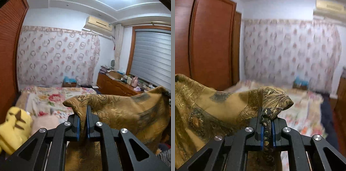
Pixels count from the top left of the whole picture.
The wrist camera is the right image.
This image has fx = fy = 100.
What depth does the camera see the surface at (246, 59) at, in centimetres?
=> 244.6 centimetres
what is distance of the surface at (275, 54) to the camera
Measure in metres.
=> 2.131 metres
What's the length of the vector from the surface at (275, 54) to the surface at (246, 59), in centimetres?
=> 75.0 centimetres
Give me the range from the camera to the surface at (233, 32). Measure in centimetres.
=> 135.5 centimetres
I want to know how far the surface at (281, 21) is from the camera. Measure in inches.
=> 70.8 inches
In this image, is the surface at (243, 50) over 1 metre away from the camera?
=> yes
